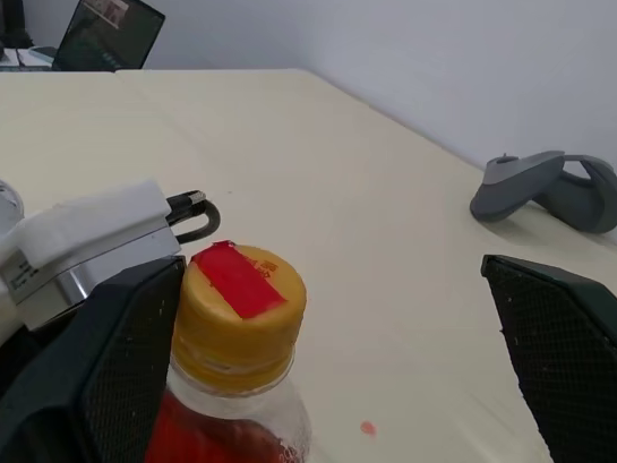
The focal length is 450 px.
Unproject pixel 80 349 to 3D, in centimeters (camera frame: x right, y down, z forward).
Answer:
(-3.2, 1.6, 6.1)

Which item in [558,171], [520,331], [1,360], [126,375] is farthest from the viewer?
[558,171]

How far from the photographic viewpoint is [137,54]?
31.20 inches

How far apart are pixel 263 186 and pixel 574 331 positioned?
41.7cm

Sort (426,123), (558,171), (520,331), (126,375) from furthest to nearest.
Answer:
1. (426,123)
2. (558,171)
3. (520,331)
4. (126,375)

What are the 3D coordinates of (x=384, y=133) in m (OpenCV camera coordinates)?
(0.117, -0.154, 0.705)

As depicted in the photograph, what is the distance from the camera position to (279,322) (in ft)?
0.304

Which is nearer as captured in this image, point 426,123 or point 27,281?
point 27,281

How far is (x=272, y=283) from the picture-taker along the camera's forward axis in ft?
0.326

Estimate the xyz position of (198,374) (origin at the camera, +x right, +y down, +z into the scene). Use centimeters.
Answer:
(-2.4, 3.1, 9.7)

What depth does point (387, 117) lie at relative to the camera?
2.543 ft

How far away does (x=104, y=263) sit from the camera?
116 mm

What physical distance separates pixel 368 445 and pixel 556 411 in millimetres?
217

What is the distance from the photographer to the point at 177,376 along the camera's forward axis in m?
0.101

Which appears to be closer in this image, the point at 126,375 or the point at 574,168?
the point at 126,375

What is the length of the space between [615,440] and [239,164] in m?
0.462

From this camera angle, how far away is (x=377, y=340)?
34.4 cm

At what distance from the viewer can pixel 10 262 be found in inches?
4.53

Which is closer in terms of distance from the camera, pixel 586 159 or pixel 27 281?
pixel 27 281

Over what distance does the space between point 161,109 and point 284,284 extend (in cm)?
52.9

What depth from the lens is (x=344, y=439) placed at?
0.271 m

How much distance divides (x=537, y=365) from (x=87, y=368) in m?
0.076

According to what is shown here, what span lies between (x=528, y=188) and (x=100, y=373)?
54.5 cm
